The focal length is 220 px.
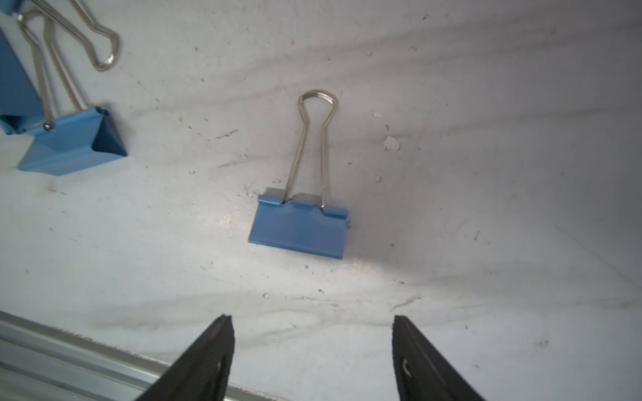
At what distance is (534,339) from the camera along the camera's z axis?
0.13m

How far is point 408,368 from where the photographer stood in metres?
0.08

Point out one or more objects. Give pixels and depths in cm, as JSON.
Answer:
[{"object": "table", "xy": [487, 174], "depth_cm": 11.6}, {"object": "blue binder clip", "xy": [298, 229], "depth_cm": 11.9}]

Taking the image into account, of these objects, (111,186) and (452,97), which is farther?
(111,186)

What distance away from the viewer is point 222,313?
15.1 cm

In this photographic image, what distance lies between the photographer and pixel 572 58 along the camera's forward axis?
102mm

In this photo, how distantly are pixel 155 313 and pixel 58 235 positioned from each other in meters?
0.08

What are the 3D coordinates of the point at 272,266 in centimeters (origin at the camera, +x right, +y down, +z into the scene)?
(-2.6, 3.8, 13.9)

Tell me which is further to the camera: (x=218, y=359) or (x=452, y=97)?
(x=452, y=97)

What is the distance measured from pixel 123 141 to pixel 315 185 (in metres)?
0.12

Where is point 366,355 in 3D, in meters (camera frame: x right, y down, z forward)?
(0.034, 0.094, 0.146)

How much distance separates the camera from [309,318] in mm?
144

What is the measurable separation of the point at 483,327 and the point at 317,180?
0.13m

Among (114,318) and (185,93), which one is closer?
(185,93)

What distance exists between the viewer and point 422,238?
0.13m

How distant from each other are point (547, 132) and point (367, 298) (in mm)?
122

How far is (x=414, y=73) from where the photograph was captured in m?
0.11

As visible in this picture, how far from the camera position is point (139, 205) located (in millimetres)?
140
